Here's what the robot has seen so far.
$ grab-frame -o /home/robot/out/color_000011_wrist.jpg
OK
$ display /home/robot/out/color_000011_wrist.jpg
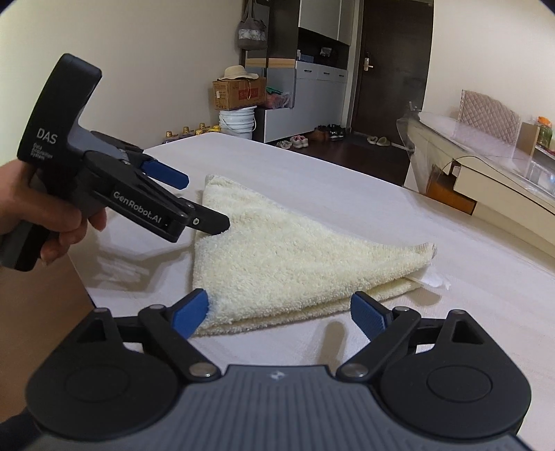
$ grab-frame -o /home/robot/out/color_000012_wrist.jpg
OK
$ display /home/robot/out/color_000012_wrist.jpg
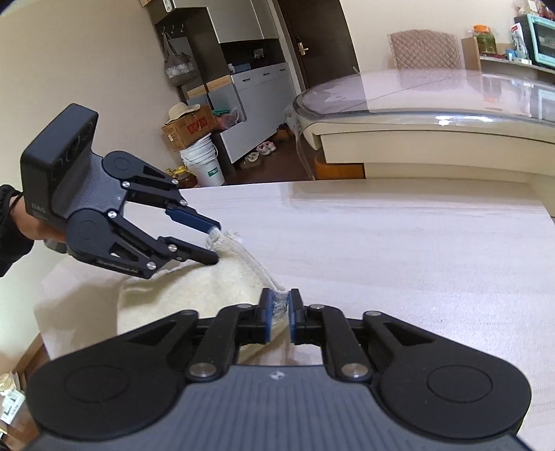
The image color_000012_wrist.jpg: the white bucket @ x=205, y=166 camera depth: 79.9 inches
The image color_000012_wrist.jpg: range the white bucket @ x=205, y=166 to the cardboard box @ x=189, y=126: 14.5 inches
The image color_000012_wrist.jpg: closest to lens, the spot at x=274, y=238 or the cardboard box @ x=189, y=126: the spot at x=274, y=238
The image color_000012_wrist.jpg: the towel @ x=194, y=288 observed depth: 8.1 inches
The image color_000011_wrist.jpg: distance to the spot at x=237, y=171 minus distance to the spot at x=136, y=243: 5.8 inches
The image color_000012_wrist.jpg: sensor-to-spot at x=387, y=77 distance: 19.7 inches
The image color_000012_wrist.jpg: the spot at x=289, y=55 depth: 106.0 inches
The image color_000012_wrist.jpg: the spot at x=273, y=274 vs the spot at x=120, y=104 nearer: the spot at x=273, y=274
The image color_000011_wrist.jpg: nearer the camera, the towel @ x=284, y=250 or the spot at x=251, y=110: the towel @ x=284, y=250
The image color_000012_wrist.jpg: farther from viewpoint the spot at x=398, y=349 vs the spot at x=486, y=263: the spot at x=486, y=263
